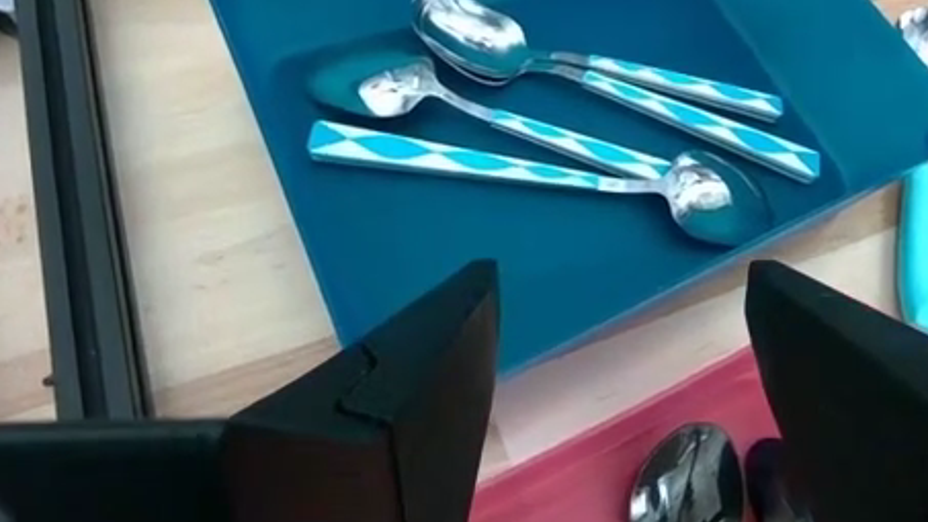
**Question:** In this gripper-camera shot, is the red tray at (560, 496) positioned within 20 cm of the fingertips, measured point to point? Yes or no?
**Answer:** yes

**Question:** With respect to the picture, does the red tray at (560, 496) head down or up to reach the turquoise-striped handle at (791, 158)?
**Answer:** up

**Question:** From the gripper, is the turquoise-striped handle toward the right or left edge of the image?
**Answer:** right

